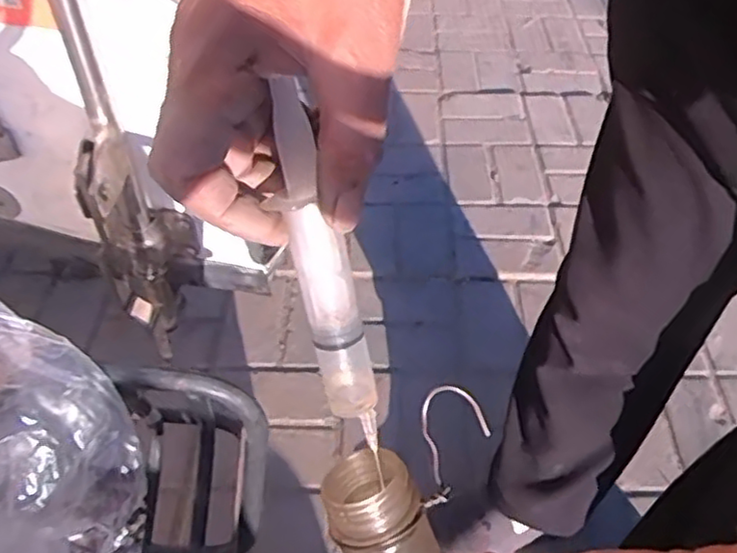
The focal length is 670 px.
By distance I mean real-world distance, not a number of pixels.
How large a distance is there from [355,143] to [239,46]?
0.047 meters

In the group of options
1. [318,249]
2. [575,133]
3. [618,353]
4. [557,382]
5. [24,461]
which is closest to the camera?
[318,249]

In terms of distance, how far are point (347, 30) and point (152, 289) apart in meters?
0.633

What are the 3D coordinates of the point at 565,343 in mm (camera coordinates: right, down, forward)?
(182, 62, 619)

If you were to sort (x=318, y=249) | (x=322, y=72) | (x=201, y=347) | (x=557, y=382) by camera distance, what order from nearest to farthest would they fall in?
(x=322, y=72)
(x=318, y=249)
(x=557, y=382)
(x=201, y=347)

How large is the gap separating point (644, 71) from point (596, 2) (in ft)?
5.971

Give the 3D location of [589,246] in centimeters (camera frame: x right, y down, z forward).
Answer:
(18.6, -2.5, 56.3)

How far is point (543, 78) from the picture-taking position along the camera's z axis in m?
1.772

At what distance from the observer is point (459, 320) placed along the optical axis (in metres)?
1.193

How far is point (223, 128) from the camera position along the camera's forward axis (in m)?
0.221

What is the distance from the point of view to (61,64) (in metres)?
0.639

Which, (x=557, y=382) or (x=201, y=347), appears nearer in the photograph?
(x=557, y=382)

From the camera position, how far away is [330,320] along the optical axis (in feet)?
0.854

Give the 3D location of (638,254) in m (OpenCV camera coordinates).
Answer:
(0.215, -0.017, 0.531)

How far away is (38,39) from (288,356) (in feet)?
2.026

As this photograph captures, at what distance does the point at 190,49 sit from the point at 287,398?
902 mm

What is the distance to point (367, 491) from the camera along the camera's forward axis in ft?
1.001

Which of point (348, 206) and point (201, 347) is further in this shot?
point (201, 347)

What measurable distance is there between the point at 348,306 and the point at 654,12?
1.130ft

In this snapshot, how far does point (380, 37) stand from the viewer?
214 millimetres

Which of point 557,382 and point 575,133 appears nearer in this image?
point 557,382

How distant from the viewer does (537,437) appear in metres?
0.742

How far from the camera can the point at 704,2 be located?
1.402 ft
